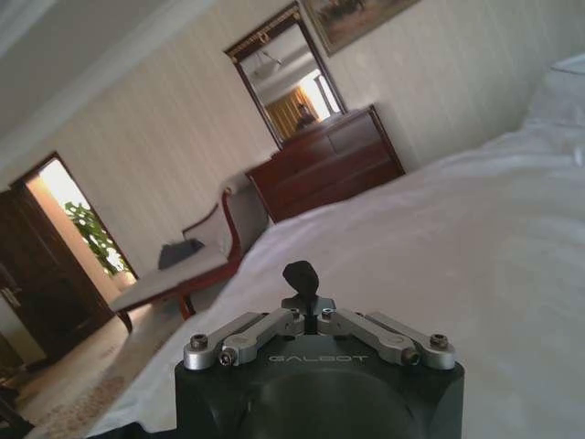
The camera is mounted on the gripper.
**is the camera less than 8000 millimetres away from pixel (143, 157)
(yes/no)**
Yes

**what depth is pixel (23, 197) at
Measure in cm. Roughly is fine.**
427 centimetres

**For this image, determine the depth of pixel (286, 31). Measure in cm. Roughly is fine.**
295 centimetres

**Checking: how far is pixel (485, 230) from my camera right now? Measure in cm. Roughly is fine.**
61 centimetres

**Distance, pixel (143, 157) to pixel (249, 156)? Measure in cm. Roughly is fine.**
118 centimetres

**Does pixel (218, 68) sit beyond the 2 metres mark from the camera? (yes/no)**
Yes

